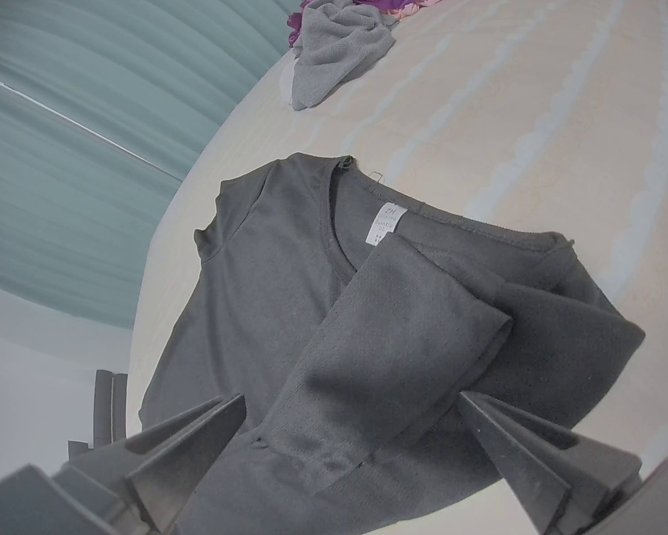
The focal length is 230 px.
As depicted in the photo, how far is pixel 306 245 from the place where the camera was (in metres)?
0.190

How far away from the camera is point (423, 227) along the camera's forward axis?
5.18 inches

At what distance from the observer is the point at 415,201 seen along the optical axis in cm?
14.2

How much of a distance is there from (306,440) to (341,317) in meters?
0.071

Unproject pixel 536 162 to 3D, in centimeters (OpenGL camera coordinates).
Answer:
(11.7, 6.4, -10.1)

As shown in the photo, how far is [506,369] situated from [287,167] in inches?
10.50

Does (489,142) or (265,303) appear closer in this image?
(489,142)

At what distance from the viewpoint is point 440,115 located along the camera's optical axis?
0.158 metres

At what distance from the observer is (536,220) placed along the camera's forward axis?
3.68 inches

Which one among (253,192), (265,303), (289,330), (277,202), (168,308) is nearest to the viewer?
(289,330)

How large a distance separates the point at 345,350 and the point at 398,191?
0.370 feet

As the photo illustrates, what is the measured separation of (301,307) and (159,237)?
1143mm

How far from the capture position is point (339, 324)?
0.117 metres

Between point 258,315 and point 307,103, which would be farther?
point 307,103

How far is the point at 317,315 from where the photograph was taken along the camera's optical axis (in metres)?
0.157

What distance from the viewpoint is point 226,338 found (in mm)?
219

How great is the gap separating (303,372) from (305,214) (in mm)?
135

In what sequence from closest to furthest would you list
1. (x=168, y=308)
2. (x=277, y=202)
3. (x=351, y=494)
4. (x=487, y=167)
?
(x=351, y=494), (x=487, y=167), (x=277, y=202), (x=168, y=308)

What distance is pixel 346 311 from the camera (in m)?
0.117

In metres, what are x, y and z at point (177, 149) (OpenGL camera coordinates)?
(-0.952, 0.725, -1.181)

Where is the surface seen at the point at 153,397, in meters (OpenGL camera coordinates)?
(-0.341, -0.234, -0.328)

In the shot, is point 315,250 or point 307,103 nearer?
point 315,250
